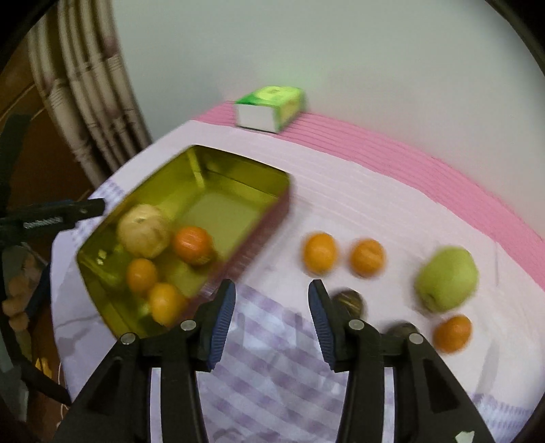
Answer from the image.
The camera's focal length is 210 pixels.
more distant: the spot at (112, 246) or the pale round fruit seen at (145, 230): The spot at (112, 246)
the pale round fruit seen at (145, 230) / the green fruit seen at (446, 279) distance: 29cm
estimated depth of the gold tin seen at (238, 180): 28cm
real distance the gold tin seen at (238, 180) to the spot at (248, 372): 23cm
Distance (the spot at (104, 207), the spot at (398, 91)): 48cm
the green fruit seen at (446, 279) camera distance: 13cm
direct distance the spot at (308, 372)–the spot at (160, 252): 19cm
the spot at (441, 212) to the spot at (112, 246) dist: 47cm
